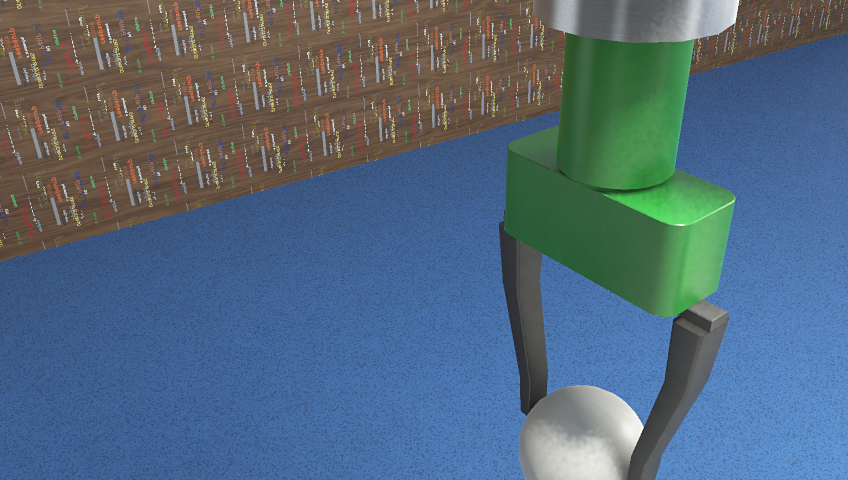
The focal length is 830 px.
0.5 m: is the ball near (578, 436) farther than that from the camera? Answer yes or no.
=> No.
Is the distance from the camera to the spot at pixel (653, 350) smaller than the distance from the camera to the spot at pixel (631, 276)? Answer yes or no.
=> No.
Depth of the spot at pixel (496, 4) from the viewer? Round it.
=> About 3.3 m.
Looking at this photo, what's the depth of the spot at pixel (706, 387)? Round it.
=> About 2.1 m.
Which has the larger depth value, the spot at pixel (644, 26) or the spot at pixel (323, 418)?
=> The spot at pixel (323, 418).
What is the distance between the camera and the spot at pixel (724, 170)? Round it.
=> About 3.2 m.
